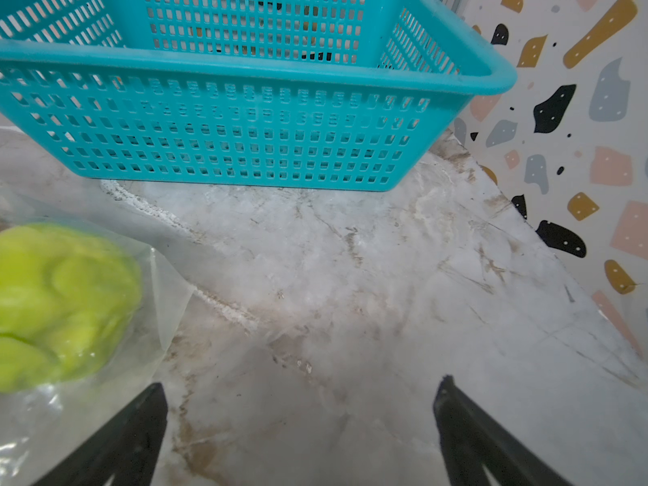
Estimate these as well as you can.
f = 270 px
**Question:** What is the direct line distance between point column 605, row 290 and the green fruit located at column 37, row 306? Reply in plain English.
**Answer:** Straight line: 378 millimeters.

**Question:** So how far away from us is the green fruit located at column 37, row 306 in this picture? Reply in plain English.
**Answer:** Estimated at 93 millimeters.

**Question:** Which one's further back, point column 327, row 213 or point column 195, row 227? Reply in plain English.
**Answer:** Farther: point column 327, row 213

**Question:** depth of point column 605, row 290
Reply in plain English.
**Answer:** Depth: 251 millimeters.

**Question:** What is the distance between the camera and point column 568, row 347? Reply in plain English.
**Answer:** 192 millimeters from the camera.

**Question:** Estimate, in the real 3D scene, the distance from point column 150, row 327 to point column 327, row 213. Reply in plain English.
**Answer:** That's roughly 146 millimeters.

